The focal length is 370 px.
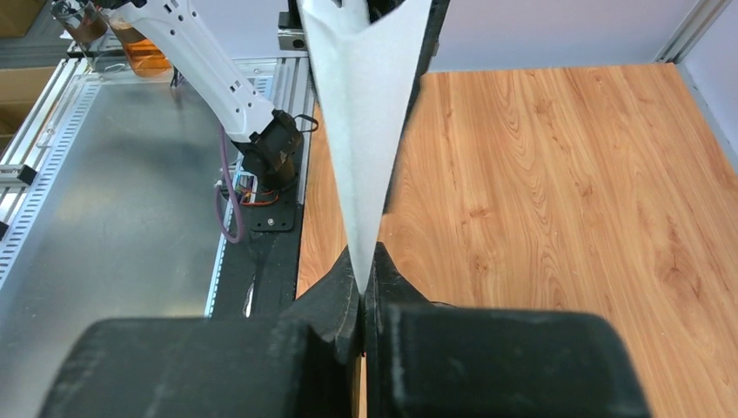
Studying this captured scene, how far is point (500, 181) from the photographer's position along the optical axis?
2.043 ft

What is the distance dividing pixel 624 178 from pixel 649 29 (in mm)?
342

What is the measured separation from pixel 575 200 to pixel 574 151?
0.101m

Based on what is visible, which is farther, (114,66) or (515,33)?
(114,66)

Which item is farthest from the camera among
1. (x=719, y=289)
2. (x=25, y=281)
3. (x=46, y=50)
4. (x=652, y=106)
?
(x=46, y=50)

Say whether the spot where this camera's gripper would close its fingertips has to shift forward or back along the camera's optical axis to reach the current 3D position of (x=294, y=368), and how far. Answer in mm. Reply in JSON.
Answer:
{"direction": "back", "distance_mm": 115}

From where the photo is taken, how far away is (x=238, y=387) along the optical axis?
1.20 inches

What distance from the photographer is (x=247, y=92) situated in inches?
19.00

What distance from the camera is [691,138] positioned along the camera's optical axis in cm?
64.3

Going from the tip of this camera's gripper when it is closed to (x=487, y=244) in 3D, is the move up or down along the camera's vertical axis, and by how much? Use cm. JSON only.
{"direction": "down", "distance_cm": 3.9}

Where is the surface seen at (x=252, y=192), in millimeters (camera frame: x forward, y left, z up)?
(632, 190, 25)

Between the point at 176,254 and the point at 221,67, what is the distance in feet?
1.015

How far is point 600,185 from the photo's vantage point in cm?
60.9

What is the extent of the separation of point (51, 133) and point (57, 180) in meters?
0.128

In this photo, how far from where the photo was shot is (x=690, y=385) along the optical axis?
1.521ft

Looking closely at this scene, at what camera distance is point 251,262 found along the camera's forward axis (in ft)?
1.886

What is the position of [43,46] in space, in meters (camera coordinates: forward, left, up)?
(2.238, 1.943, 0.968)

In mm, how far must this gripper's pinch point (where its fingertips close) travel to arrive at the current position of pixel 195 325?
116

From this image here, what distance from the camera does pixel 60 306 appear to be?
0.561 metres

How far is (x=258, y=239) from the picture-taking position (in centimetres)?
59.5

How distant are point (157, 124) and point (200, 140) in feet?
0.363

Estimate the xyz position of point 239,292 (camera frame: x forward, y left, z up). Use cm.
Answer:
(55.3, 18.6, -12.7)

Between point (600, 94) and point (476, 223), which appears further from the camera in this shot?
point (600, 94)

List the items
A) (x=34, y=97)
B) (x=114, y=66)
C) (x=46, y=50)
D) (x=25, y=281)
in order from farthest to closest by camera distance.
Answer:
(x=46, y=50) → (x=34, y=97) → (x=114, y=66) → (x=25, y=281)

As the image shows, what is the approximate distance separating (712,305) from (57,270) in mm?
972

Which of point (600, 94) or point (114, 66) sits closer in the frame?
point (600, 94)

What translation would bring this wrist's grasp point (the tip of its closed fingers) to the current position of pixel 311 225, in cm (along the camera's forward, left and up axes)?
(45.5, 8.0, -1.3)
